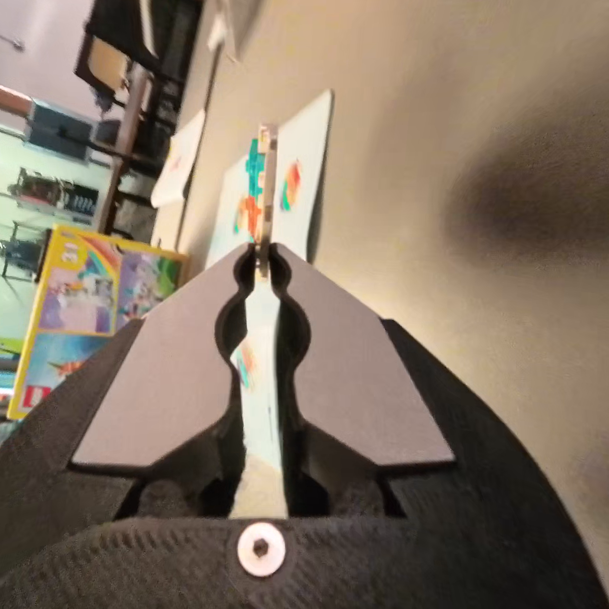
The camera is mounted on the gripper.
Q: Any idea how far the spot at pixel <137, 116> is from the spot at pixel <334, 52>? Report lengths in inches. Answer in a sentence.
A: The spot at pixel <137, 116> and the spot at pixel <334, 52> sit about 88.7 inches from each other.
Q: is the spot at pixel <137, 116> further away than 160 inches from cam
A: no
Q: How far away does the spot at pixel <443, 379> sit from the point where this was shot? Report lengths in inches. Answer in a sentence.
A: The spot at pixel <443, 379> appears at a camera distance of 3.3 inches.
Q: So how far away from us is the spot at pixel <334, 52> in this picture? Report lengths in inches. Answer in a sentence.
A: Along the camera's viewing axis, the spot at pixel <334, 52> is 10.5 inches out.
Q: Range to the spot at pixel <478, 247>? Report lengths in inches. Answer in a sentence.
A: The camera is separated from the spot at pixel <478, 247> by 6.0 inches.
